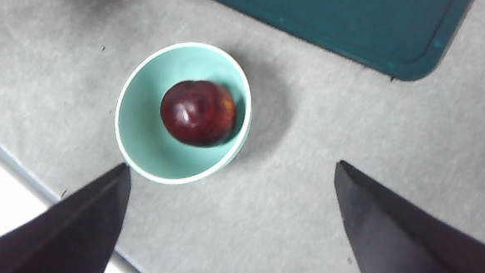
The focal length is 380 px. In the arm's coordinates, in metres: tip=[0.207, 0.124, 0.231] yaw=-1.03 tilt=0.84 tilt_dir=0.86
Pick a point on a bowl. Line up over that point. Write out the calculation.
Bowl: pixel (138, 126)
Going straight down, the gripper lands at: (316, 221)
Offset right in the image ≈ -0.146 m
Offset up in the image ≈ 0.079 m
Image right, in the arm's axes = (cos(yaw), sin(yaw)) = (cos(-1.03), sin(-1.03)) = (0.515, -0.857)
Image up, in the arm's axes = (-sin(yaw), cos(yaw)) = (0.857, 0.515)
Move = offset right × image right + offset up × image up = -0.146 × (0.515, -0.857) + 0.079 × (0.857, 0.515) = (-0.007, 0.166) m
Target = tip + move = (0.207, 0.124) + (-0.007, 0.166) = (0.200, 0.290) m
Distance to move = √((-0.007)² + 0.166²) = 0.166 m
Lined up before the move (within 0.02 m)? 0.166 ≥ 0.02, so no
